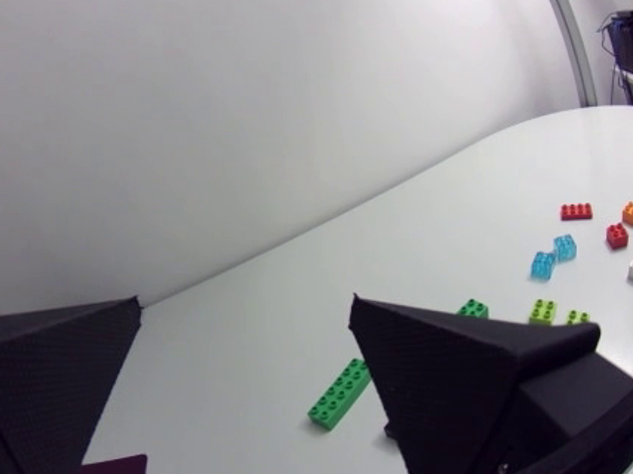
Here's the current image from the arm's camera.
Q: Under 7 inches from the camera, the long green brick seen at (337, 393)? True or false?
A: false
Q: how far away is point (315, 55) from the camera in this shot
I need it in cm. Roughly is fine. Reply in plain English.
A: Point (315, 55) lies at roughly 75 centimeters from the camera.
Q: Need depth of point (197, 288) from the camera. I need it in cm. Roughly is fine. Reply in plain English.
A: The estimated depth of point (197, 288) from the camera is 83 centimeters.
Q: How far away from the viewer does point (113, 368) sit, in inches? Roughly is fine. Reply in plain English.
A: Point (113, 368) has a depth from the camera of 3 inches.
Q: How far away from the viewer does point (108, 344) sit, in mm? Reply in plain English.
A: Seen from the camera, point (108, 344) lies at a depth of 81 millimeters.
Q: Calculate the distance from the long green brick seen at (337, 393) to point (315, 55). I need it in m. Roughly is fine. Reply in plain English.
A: distance from the long green brick seen at (337, 393) to point (315, 55) is roughly 0.73 meters
